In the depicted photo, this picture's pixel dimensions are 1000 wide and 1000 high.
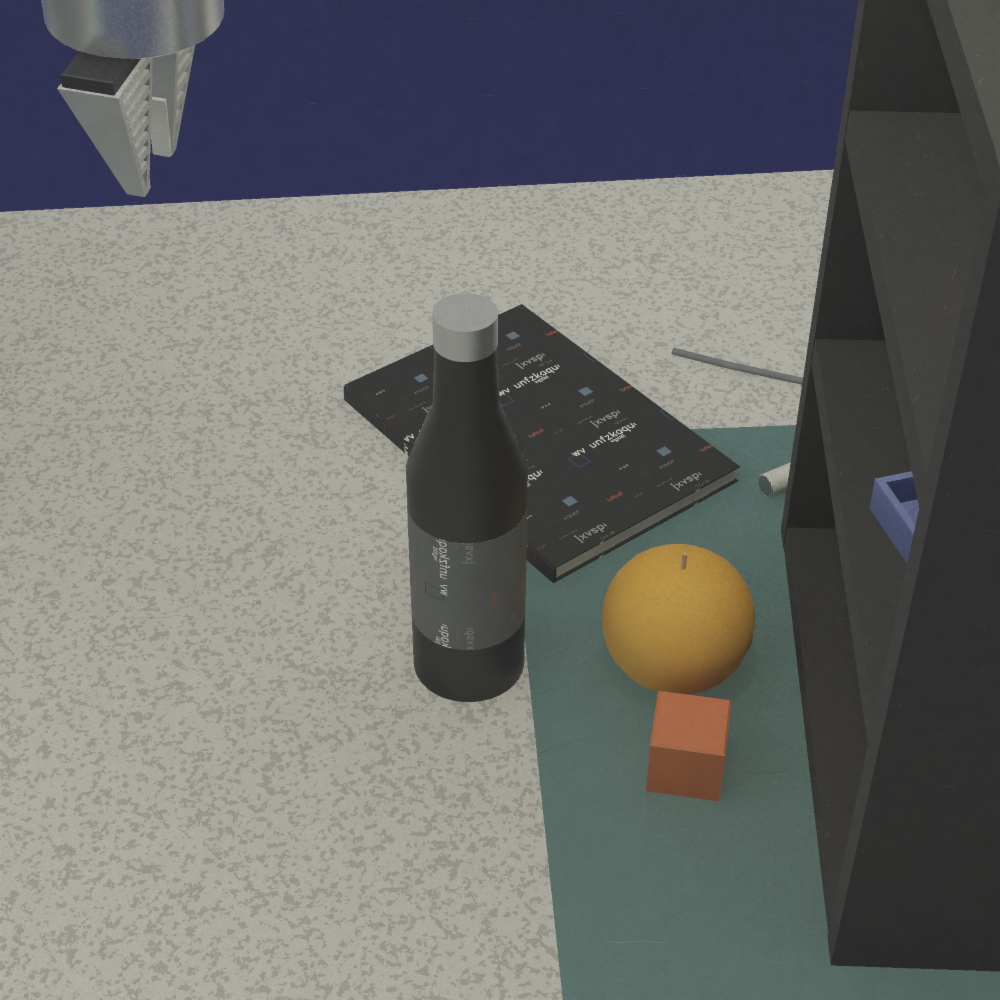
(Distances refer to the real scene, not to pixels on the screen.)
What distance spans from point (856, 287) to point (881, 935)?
323mm

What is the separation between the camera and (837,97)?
3.07 metres

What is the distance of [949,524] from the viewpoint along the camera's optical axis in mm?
642

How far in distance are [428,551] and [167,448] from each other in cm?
28.2

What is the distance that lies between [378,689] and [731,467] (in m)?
0.26

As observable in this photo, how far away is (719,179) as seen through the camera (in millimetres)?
1336

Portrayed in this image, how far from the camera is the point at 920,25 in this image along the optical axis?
81.7cm

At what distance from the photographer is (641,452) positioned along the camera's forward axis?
108.1 cm

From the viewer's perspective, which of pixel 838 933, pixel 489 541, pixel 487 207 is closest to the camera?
pixel 838 933

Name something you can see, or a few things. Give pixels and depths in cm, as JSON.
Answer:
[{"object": "book", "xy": [568, 441], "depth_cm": 108.8}]

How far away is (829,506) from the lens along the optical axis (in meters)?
1.01

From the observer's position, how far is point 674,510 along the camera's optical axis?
105.6cm

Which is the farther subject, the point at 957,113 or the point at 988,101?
the point at 957,113

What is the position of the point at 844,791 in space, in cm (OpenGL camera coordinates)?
(17.0, -14.3, -88.1)

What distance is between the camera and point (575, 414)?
1.11m

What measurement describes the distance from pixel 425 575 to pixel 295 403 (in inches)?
10.79

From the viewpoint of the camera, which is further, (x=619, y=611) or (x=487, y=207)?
(x=487, y=207)

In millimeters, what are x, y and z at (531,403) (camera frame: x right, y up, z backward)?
(20, 60, -1115)
